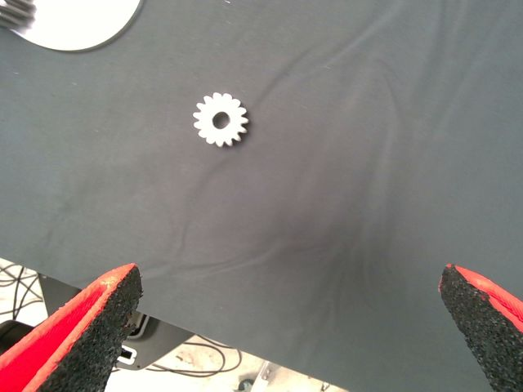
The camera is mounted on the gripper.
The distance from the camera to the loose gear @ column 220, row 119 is 10.3 inches.
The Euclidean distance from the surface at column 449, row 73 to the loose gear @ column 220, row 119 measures 7.9 inches.
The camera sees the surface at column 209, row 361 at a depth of 55.8 inches.
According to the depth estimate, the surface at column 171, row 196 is 11.4 inches from the camera.
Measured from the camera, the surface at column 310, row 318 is 12.6 inches away.
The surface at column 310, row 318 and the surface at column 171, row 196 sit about 7.3 inches from each other.
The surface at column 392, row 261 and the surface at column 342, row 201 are 3.2 inches apart.
